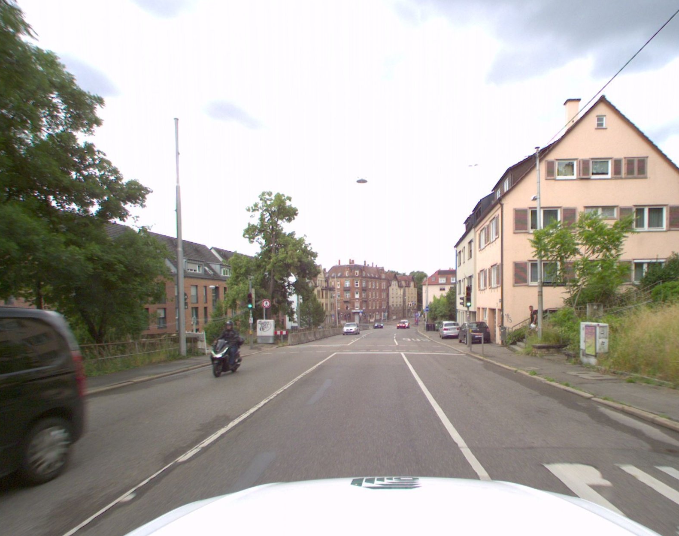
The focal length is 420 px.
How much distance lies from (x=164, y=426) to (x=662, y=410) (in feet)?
26.5

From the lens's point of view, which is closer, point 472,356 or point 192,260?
point 472,356

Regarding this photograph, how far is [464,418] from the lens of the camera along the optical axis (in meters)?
6.15

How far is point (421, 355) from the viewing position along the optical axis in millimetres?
18747

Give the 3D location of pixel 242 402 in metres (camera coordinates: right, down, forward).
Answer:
(-1.90, 2.65, 8.24)

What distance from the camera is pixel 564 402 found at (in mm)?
7506

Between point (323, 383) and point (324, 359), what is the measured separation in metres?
6.68

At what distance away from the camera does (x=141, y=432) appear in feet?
20.2

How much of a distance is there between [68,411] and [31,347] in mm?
858

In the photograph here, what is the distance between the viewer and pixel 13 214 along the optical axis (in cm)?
1228

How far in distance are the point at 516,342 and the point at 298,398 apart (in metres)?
16.3

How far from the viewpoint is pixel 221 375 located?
41.9ft

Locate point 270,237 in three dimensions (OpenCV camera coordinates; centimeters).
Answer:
(-612, -258, 3928)

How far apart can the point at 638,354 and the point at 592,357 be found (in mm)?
2293

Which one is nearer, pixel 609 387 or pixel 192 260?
pixel 609 387

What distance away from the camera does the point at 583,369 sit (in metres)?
11.4

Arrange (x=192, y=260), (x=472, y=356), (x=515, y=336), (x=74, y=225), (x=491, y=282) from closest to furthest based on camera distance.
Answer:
1. (x=74, y=225)
2. (x=472, y=356)
3. (x=515, y=336)
4. (x=491, y=282)
5. (x=192, y=260)

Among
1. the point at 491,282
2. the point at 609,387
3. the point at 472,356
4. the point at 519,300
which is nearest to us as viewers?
the point at 609,387

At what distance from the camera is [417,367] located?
13504 mm

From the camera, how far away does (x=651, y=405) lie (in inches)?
260

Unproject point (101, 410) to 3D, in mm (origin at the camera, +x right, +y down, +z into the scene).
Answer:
(-2862, 1719, 5182)

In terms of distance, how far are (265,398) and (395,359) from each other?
29.0 ft

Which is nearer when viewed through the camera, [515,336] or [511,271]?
[515,336]
